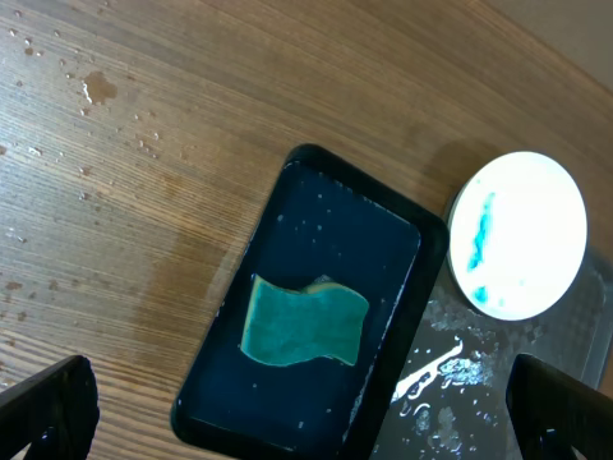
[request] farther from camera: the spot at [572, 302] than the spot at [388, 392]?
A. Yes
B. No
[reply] A
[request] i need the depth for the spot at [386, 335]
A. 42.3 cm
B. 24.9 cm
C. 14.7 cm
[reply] A
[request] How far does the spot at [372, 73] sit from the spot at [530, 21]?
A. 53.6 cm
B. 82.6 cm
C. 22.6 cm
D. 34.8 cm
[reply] C
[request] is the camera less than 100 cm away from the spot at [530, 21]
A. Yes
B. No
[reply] A
